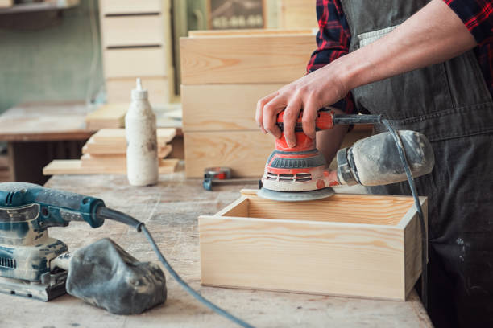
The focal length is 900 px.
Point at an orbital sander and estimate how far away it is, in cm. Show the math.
Pixel: (351, 161)
Edges: (264, 171), (432, 149)
Apparent span = √((432 - 264)² + (171 - 149)²) = 169 px
Physical span ≈ 27.4 cm
Depth = focal length × physical span / apparent span = 900 × 27.4 / 169 = 145.9 cm
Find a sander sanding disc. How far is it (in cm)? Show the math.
Pixel: (295, 194)
Edges: (258, 195), (334, 192)
Apparent span = √((334 - 258)² + (195 - 192)²) = 76 px
Physical span ≈ 12.5 cm
Depth = focal length × physical span / apparent span = 900 × 12.5 / 76 = 148.0 cm
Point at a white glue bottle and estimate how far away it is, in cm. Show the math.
Pixel: (141, 140)
Edges: (138, 78), (142, 185)
Apparent span = √((142 - 138)² + (185 - 78)²) = 107 px
Physical span ≈ 24.1 cm
Depth = focal length × physical span / apparent span = 900 × 24.1 / 107 = 202.7 cm
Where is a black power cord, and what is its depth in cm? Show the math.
Pixel: (417, 207)
Edges: (385, 119), (427, 309)
Apparent span = √((427 - 385)² + (309 - 119)²) = 195 px
Physical span ≈ 29.6 cm
Depth = focal length × physical span / apparent span = 900 × 29.6 / 195 = 136.6 cm
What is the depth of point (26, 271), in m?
1.386
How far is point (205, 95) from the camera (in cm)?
209.8
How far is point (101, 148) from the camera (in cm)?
221.1
